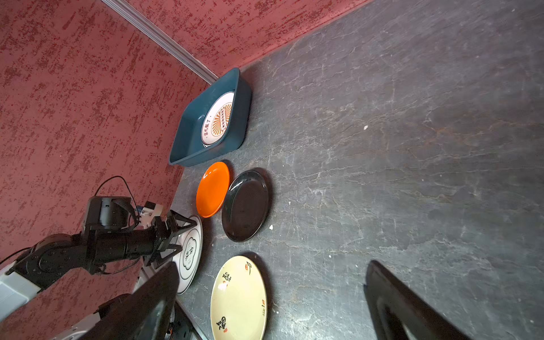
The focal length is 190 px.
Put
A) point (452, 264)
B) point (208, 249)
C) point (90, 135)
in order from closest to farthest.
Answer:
point (452, 264) → point (208, 249) → point (90, 135)

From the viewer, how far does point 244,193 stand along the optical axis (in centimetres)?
45.1

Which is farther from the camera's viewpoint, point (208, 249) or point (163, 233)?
point (208, 249)

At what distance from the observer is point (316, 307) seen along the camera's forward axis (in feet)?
0.902

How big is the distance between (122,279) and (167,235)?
41.3cm

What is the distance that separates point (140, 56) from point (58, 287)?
72.5 centimetres

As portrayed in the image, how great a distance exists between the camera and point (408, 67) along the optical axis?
11.96 inches

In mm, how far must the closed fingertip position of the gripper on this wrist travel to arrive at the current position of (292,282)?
256

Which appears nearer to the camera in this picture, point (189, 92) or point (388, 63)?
point (388, 63)

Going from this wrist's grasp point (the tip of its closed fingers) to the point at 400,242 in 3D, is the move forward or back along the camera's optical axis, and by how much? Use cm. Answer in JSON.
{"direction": "forward", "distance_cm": 14.4}

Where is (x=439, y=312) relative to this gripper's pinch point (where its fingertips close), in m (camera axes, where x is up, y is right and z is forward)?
(-0.092, 0.178, 0.103)

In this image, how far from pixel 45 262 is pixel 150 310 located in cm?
40.6

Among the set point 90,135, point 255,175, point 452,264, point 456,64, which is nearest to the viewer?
point 452,264

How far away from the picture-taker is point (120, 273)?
66.0 centimetres

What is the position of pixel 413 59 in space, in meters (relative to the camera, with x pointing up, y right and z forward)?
(0.157, 0.230, 0.302)

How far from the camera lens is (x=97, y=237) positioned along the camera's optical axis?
1.220ft

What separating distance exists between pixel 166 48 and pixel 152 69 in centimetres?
9.7

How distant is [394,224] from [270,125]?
329 mm

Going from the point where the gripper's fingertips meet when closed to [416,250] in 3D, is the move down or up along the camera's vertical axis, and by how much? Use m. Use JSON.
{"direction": "down", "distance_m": 0.044}

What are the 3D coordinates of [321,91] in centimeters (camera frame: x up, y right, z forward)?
(14.7, 11.3, 40.9)

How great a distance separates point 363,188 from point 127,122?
2.476 feet

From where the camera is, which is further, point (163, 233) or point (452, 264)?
point (163, 233)

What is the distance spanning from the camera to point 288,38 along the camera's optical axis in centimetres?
57.0

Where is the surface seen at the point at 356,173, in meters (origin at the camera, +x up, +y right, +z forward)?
(-0.012, 0.139, 0.303)

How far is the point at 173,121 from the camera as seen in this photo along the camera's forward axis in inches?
30.30

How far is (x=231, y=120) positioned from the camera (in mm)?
482

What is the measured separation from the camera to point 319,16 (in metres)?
0.494
